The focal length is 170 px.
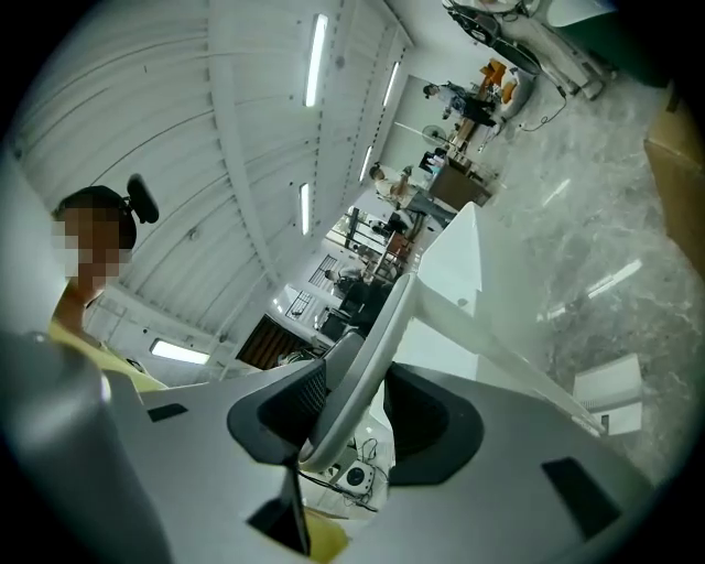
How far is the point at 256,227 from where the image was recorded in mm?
2181

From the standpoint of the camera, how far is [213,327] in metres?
2.368

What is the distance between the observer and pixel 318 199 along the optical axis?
3719mm

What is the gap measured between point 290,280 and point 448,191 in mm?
3648

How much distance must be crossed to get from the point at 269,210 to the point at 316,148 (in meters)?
1.524

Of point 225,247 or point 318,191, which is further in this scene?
point 318,191

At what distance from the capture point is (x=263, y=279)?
10.983 feet

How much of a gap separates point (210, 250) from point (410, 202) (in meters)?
2.946

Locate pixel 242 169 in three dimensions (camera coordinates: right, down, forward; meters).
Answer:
(-1.205, -1.215, 1.416)

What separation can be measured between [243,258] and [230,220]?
773 millimetres

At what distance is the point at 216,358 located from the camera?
2472 mm

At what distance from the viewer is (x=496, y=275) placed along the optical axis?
2.050ft

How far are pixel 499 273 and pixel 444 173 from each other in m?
1.779

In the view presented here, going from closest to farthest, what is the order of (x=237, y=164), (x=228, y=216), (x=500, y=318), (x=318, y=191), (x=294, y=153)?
1. (x=500, y=318)
2. (x=237, y=164)
3. (x=228, y=216)
4. (x=294, y=153)
5. (x=318, y=191)

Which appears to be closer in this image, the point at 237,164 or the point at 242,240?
the point at 237,164

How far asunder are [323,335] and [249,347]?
5.716ft

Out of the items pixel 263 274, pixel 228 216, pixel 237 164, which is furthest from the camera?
pixel 263 274

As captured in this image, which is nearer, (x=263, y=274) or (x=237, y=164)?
(x=237, y=164)

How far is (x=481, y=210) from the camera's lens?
92.3 cm

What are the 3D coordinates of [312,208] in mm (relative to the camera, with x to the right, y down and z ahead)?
(-988, -1720, 3747)

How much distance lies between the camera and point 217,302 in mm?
2279

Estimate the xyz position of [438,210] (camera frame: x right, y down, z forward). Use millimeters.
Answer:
(1323, -1079, 2310)

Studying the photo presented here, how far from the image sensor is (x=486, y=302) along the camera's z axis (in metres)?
0.533
